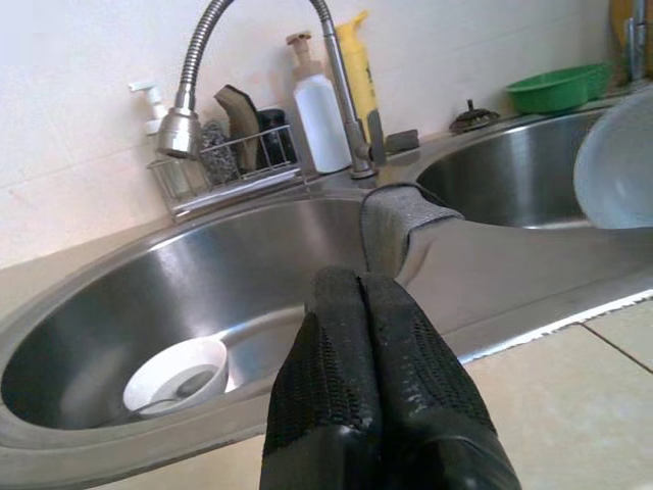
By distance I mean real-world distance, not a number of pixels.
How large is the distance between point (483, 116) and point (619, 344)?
0.517 meters

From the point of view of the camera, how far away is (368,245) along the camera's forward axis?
1.513 ft

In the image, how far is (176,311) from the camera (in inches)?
20.42

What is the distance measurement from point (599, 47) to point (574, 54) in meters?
0.047

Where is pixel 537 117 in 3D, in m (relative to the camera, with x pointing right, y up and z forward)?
(0.292, 0.177, 0.585)

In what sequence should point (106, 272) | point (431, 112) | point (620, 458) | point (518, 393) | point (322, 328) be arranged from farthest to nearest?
point (431, 112) → point (106, 272) → point (518, 393) → point (620, 458) → point (322, 328)

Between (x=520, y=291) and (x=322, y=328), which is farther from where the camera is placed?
(x=520, y=291)

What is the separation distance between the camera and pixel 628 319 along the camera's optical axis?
180 millimetres

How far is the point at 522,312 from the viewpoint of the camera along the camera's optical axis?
0.204 metres

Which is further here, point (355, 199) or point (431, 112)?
point (431, 112)

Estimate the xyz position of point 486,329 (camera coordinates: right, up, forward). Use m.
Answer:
(0.075, -0.041, 0.200)

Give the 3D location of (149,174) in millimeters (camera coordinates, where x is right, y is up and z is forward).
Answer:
(-257, 100, 596)

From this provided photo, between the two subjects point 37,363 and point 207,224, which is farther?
point 207,224

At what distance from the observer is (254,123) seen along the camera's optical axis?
1.744 feet

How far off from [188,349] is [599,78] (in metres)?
0.644

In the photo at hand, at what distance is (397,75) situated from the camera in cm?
62.1

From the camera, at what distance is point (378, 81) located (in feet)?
2.026

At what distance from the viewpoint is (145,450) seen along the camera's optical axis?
191 mm

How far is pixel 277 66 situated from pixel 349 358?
1.955 feet

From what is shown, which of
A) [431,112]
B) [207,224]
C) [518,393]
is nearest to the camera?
[518,393]

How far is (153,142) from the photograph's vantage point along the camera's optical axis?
56.8 cm

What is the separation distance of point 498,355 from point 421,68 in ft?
1.794

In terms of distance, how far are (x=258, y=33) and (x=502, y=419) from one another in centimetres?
57.2
